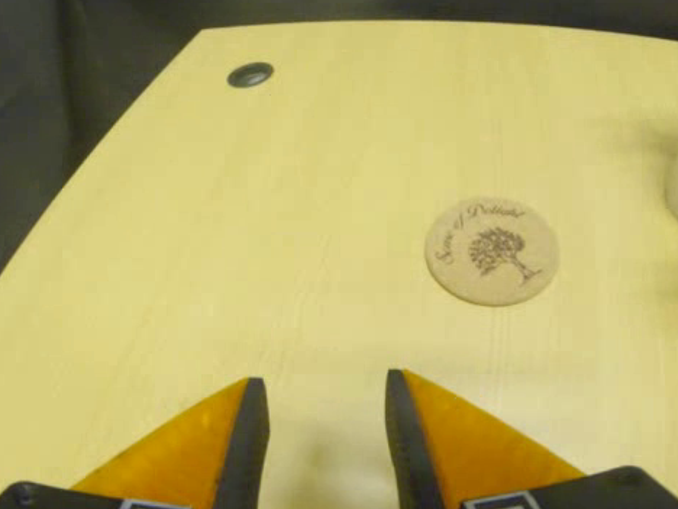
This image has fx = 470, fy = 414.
depth of the spot at pixel (157,209) -> 42.8 cm
What's the length of the vector from the spot at pixel (554,167) to the spot at pixel (360,295)? -> 23.3 cm
The spot at pixel (360,295) is less than 20 cm from camera, true? -> no
What's the distance to the spot at pixel (310,435) from the camera position? -> 27.9 cm
the spot at pixel (554,167) or the spot at pixel (134,353) nearer to camera -> the spot at pixel (134,353)
Verify: the spot at pixel (394,334) has smaller depth from the camera than the spot at pixel (177,138). -> yes
